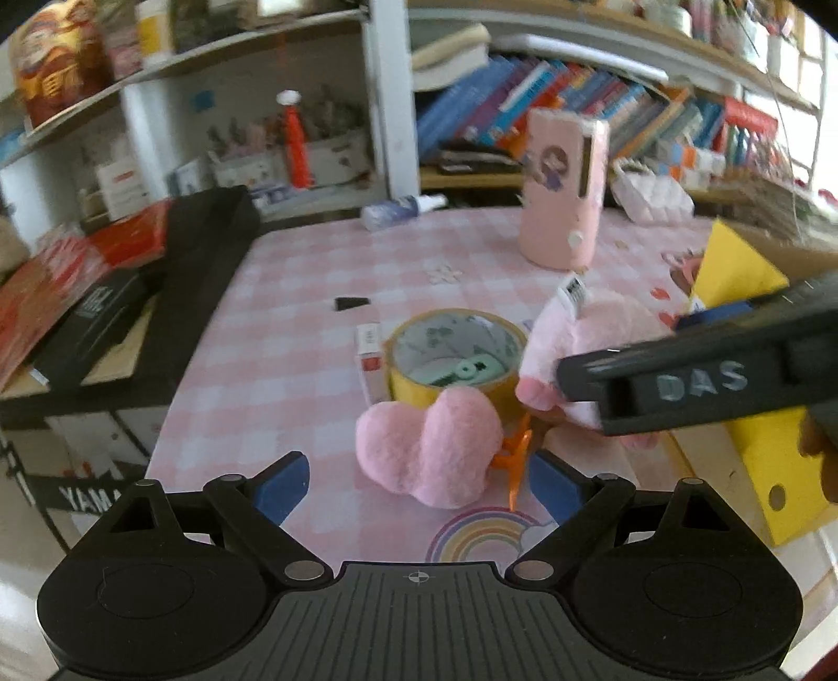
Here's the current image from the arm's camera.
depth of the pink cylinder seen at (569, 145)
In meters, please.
0.300
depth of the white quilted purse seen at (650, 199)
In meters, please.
0.460
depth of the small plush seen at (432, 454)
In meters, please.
0.182
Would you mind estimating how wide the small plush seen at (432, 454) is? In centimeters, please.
5.1
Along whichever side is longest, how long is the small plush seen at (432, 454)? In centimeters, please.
7.5
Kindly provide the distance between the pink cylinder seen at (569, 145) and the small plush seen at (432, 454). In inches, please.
11.8
